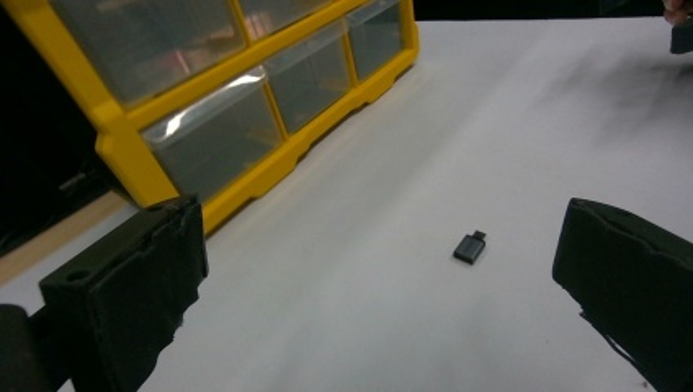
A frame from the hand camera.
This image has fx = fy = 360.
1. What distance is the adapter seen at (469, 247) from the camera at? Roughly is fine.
24 cm
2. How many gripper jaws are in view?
There are two gripper jaws in view.
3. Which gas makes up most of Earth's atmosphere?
Nitrogen
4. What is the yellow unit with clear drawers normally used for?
It is normally used for storing and sorting small items.
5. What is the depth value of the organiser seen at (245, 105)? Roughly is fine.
31 cm
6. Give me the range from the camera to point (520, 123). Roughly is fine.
34 cm
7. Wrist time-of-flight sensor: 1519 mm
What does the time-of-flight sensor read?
1519 mm
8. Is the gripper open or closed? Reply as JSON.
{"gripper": "open"}
